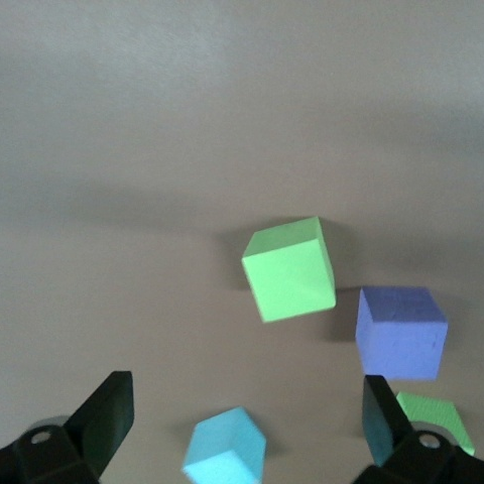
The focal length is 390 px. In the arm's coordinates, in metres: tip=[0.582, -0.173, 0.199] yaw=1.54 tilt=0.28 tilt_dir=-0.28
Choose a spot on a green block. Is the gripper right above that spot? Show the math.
Green block: at (286, 264)
Where the gripper would land: (272, 258)
Gap right in the picture ≈ 0.010 m
Gap up in the picture ≈ -0.006 m
Picture right, in the arm's axes = (cos(yaw), sin(yaw)) = (cos(1.54), sin(1.54)) = (0.031, 1.000)
Picture up, in the arm's axes = (-sin(yaw), cos(yaw)) = (-1.000, 0.031)
Move = gap right · picture right + gap up · picture up = 0.010 · (0.031, 1.000) + (-0.006) · (-1.000, 0.031) = (0.006, 0.010) m
Target = tip + move = (0.582, -0.173) + (0.006, 0.010) = (0.588, -0.163) m
Distance to move = √(0.006² + 0.010²) = 0.012 m
Lined up (within 0.02 m)? 0.012 < 0.02, so yes
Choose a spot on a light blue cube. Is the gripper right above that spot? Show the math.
Light blue cube: at (226, 451)
Where the gripper would land: (272, 258)
Gap right in the picture ≈ -0.053 m
Gap up in the picture ≈ -0.218 m
Picture right, in the arm's axes = (cos(yaw), sin(yaw)) = (cos(1.54), sin(1.54)) = (0.031, 1.000)
Picture up, in the arm's axes = (-sin(yaw), cos(yaw)) = (-1.000, 0.031)
Move = gap right · picture right + gap up · picture up = -0.053 · (0.031, 1.000) + (-0.218) · (-1.000, 0.031) = (0.216, -0.060) m
Target = tip + move = (0.582, -0.173) + (0.216, -0.060) = (0.798, -0.233) m
Distance to move = √(0.216² + (-0.060)²) = 0.224 m
Lined up (within 0.02 m)? 0.224 ≥ 0.02, so no
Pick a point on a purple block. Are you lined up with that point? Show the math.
Purple block: at (401, 330)
Where the gripper would land: (272, 258)
Gap right in the picture ≈ 0.105 m
Gap up in the picture ≈ -0.066 m
Picture right, in the arm's axes = (cos(yaw), sin(yaw)) = (cos(1.54), sin(1.54)) = (0.031, 1.000)
Picture up, in the arm's axes = (-sin(yaw), cos(yaw)) = (-1.000, 0.031)
Move = gap right · picture right + gap up · picture up = 0.105 · (0.031, 1.000) + (-0.066) · (-1.000, 0.031) = (0.069, 0.103) m
Target = tip + move = (0.582, -0.173) + (0.069, 0.103) = (0.651, -0.070) m
Distance to move = √(0.069² + 0.103²) = 0.124 m
Lined up (within 0.02 m)? 0.124 ≥ 0.02, so no
